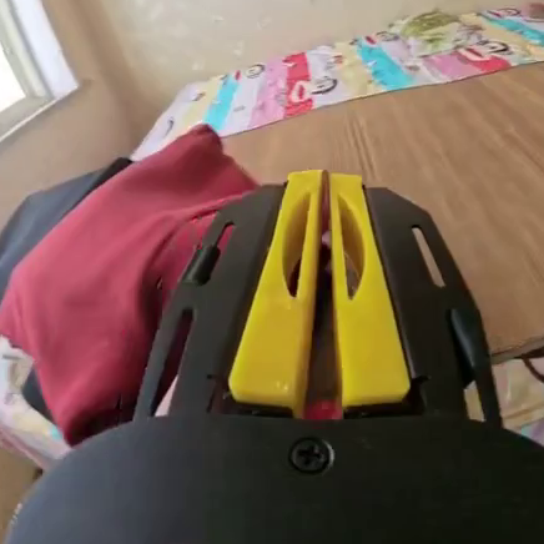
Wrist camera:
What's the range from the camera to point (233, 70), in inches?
68.3 inches
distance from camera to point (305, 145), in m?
0.927 metres
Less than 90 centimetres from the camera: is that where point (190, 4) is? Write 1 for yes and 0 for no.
0
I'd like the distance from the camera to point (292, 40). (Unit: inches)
61.8 inches
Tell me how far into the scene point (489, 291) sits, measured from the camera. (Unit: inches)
18.2 inches
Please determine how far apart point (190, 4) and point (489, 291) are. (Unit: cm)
193.1 centimetres
